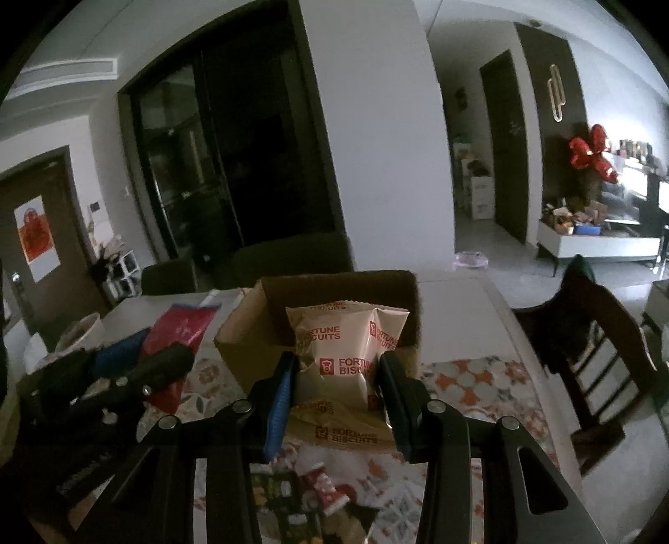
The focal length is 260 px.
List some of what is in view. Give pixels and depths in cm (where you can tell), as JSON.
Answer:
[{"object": "bowl", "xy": [79, 331]}, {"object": "patterned cloth", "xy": [472, 381], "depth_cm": 32.1}, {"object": "white table", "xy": [468, 306], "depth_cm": 47.1}, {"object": "dark wooden chair", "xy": [598, 347]}]

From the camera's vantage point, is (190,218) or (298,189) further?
(190,218)

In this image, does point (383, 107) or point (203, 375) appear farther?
point (383, 107)

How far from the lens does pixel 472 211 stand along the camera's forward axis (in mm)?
2964

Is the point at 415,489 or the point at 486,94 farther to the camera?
the point at 486,94

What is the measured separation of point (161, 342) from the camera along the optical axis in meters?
0.124

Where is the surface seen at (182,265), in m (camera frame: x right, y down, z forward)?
(-0.559, -0.081, 0.798)

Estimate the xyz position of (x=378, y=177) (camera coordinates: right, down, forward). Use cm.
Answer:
(19.7, -55.5, 119.8)

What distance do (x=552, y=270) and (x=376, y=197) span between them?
1731mm

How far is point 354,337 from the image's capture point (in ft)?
0.372

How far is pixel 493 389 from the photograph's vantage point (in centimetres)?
29.8

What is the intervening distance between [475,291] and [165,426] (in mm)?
569

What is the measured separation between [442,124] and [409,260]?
76.8 cm

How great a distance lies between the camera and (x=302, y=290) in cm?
37.8

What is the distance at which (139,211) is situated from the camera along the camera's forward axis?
1490 millimetres

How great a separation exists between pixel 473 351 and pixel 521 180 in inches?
103.29

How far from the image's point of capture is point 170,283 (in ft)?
2.708

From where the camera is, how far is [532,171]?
66.77 inches
